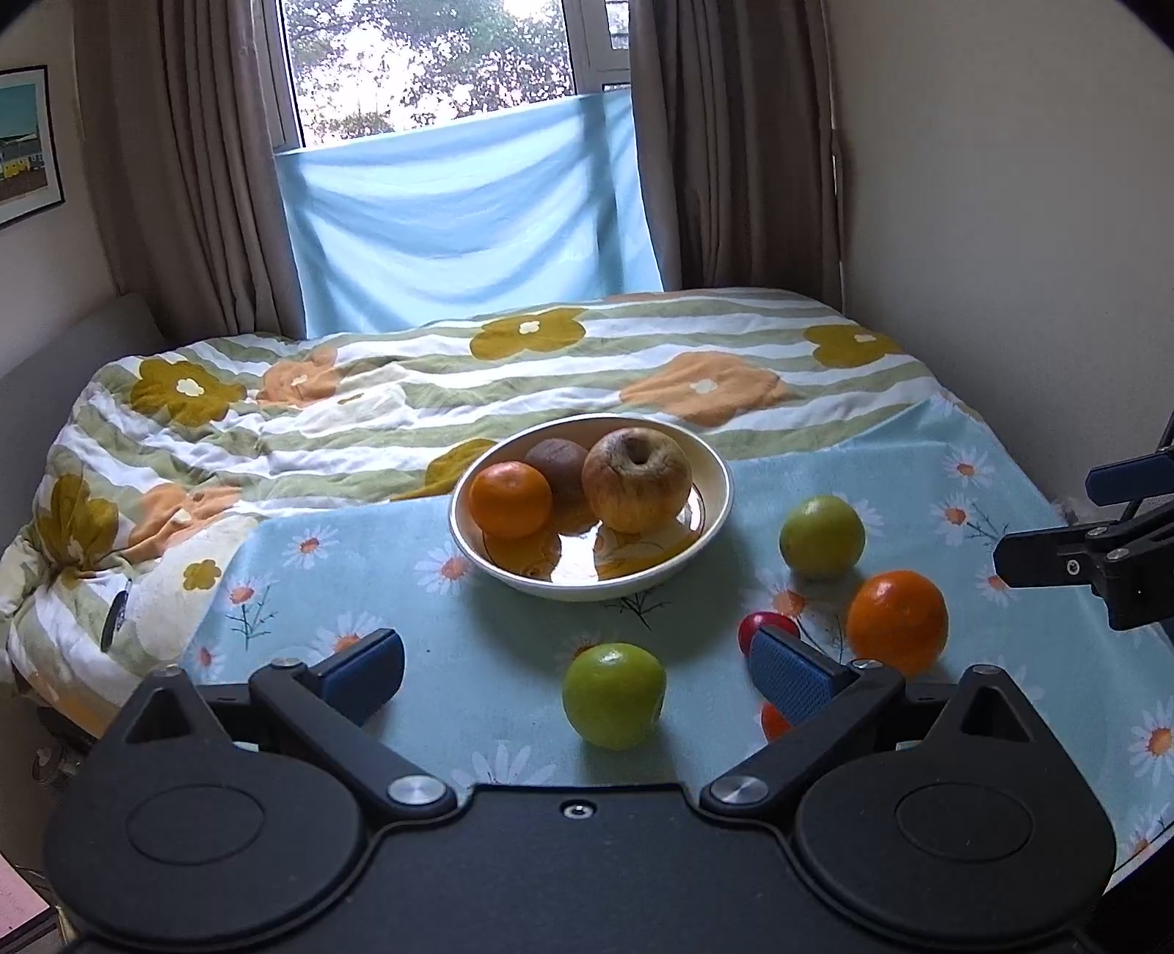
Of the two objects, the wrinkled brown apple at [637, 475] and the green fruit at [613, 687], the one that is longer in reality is the wrinkled brown apple.
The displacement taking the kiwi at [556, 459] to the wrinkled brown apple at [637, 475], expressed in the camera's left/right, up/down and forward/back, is 5.3 centimetres right, 1.6 centimetres down and 6.3 centimetres back.
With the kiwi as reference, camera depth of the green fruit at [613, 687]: closer.
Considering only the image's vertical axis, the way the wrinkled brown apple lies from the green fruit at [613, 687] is up.
